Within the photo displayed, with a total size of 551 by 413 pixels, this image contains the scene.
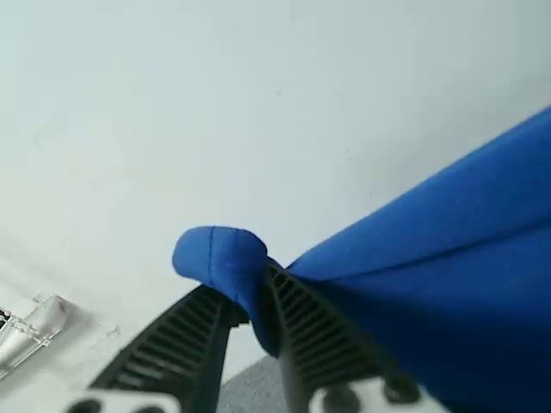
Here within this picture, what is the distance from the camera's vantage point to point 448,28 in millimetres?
391

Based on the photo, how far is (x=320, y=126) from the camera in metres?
0.422

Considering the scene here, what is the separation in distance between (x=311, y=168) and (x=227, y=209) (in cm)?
10.8

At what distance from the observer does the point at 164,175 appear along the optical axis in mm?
422

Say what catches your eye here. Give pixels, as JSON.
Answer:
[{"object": "blue shirt", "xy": [430, 285]}]

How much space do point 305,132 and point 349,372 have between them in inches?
14.20

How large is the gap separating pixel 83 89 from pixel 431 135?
368mm

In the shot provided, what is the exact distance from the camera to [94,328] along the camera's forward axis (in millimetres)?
508

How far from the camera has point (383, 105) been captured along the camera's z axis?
0.420 m

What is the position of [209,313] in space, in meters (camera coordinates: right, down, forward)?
(-0.018, 0.029, 0.106)

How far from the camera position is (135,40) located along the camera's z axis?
0.359 meters

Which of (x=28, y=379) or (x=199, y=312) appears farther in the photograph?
(x=28, y=379)

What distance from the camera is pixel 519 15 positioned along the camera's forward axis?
392 mm

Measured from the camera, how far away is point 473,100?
16.86 inches

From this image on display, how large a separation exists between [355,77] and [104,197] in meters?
0.295

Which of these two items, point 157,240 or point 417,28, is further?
point 157,240

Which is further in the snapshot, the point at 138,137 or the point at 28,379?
the point at 28,379

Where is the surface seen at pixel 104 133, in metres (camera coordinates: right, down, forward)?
(-0.171, -0.074, 0.391)
